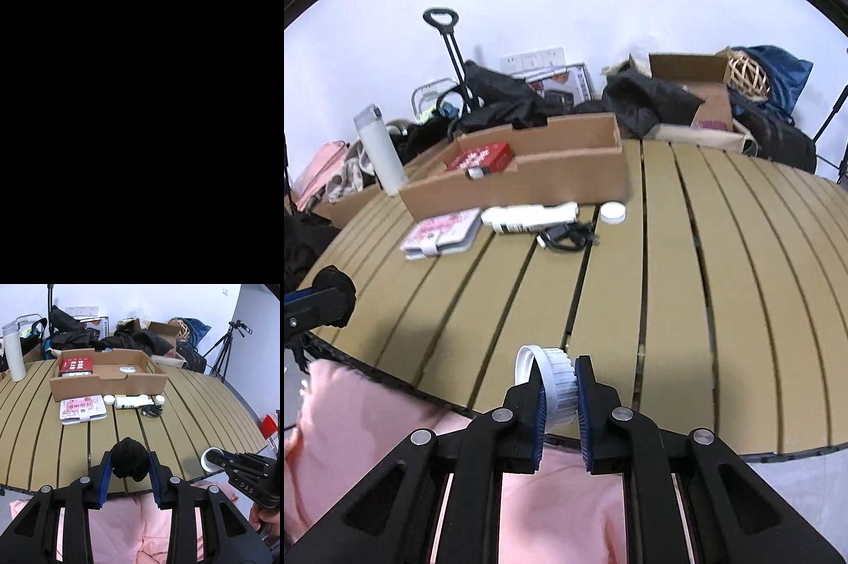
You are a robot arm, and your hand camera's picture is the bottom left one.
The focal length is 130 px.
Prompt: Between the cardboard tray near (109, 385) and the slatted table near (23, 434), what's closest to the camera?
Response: slatted table

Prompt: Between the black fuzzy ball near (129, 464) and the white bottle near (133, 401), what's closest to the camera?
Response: black fuzzy ball

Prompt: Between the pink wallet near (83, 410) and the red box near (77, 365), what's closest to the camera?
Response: pink wallet

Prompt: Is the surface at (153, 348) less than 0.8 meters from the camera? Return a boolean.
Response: True

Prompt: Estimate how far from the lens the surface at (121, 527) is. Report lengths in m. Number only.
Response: 0.157

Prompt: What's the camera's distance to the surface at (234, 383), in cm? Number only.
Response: 194.9

